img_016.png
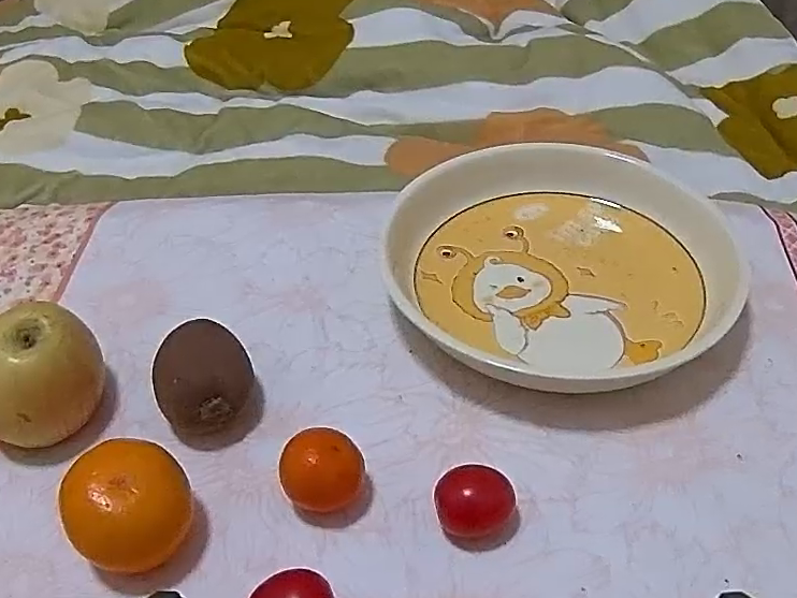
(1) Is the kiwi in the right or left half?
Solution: left
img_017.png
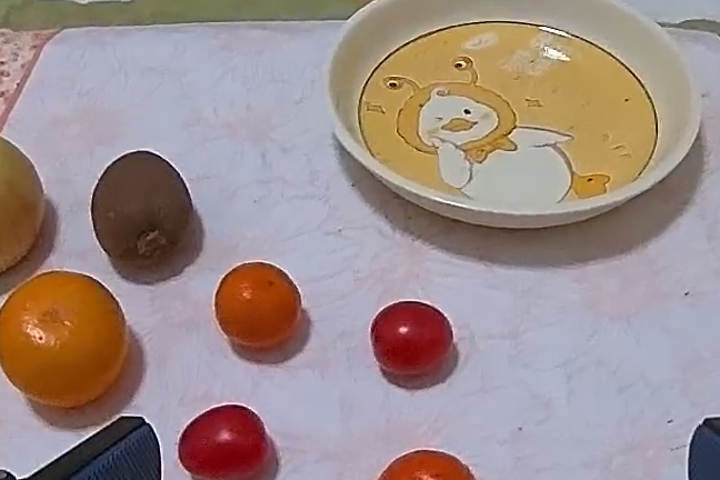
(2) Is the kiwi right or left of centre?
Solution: left
